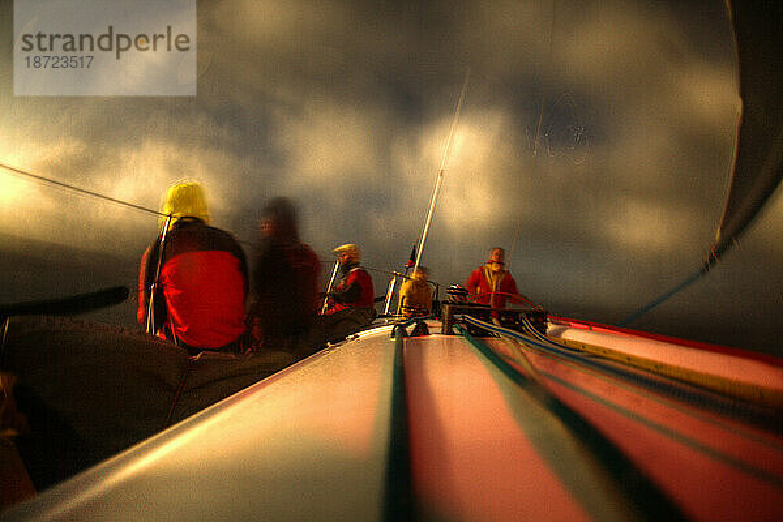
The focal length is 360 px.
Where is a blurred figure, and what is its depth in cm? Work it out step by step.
Pixel: (193, 278)
Opposite edges: (182, 183), (202, 349)
Size in the image = sqrt((202 - 182)**2 + (349 - 183)**2) = 167 px
Actual size ~ 83.0 cm
Depth = focal length * actual size / size in the image = 360 * 83.0 / 167 = 178.9 cm
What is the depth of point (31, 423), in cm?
97.7
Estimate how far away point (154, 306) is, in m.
1.745
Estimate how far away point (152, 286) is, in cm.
175.2
